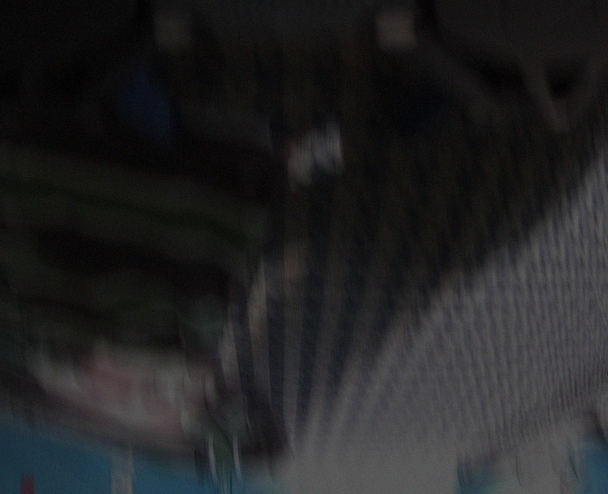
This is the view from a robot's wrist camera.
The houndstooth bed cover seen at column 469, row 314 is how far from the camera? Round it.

24 cm

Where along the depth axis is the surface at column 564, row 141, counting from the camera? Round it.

15 cm

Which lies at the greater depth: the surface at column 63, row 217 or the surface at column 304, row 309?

the surface at column 304, row 309

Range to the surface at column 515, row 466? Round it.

41 cm

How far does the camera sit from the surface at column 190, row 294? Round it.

22 cm

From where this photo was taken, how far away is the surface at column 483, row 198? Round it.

18 cm

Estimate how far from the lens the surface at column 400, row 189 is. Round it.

18 cm

